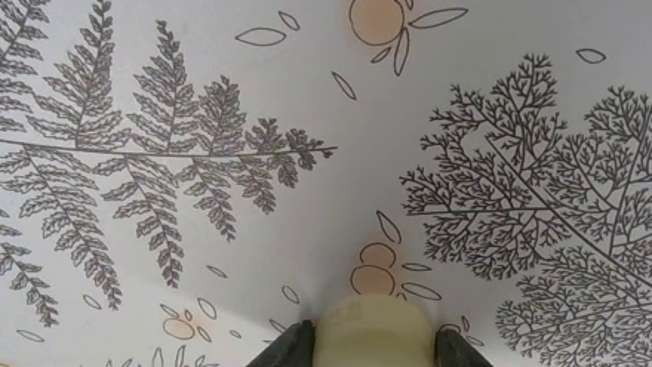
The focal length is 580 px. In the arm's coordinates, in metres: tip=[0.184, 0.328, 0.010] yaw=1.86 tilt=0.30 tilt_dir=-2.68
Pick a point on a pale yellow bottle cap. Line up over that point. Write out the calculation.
Pale yellow bottle cap: at (374, 338)
Spot straight below the gripper: (372, 337)
Offset right in the picture ≈ 0.001 m
Offset up in the picture ≈ 0.007 m
Picture right, in the arm's axes = (cos(yaw), sin(yaw)) = (cos(1.86), sin(1.86)) = (-0.285, 0.958)
Picture up, in the arm's axes = (-sin(yaw), cos(yaw)) = (-0.958, -0.285)
Move = offset right * picture right + offset up * picture up = 0.001 * (-0.285, 0.958) + 0.007 * (-0.958, -0.285) = (-0.007, -0.001) m
Target = tip + move = (0.184, 0.328) + (-0.007, -0.001) = (0.177, 0.327) m
Distance to move = sqrt((-0.007)^2 + (-0.001)^2) = 0.007 m
Lined up before moving (within 0.02 m)? 0.007 < 0.02, so yes
